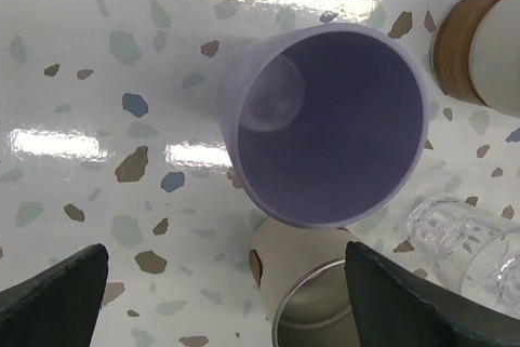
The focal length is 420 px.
Comparing distances from the fingertips to the lavender cup @ [321, 105] and to the metallic cup @ [510, 50], the shorter one belongs to the lavender cup.
